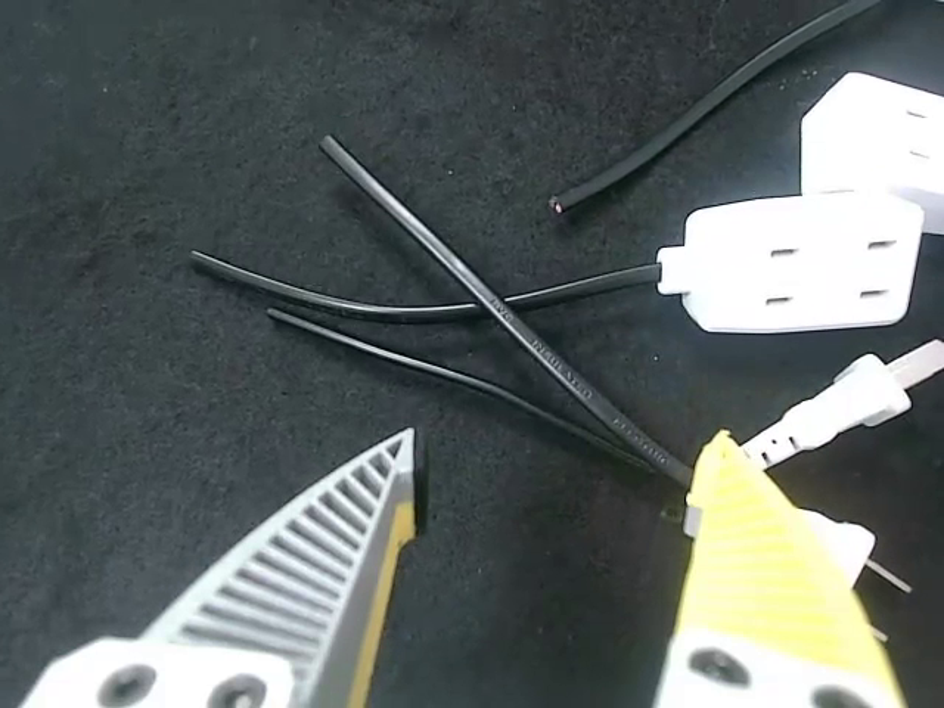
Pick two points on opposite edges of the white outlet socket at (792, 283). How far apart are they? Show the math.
Real size ≈ 3.2 cm
Opposite edges: (787, 197), (795, 331)
Size in the image = √((795 − 787)² + (331 − 197)²) = 134 px
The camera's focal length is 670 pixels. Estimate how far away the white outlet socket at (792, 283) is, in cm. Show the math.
Distance from the camera = focal length × real size / size in the image = 670 × 3.2 / 134 = 16.0 cm
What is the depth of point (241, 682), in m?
0.07
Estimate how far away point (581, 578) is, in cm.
16.1
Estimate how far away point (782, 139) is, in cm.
19.2
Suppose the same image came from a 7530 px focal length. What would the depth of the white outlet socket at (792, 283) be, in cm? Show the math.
Distance from the camera = focal length × real size / size in the image = 7530 × 3.2 / 134 = 179.8 cm
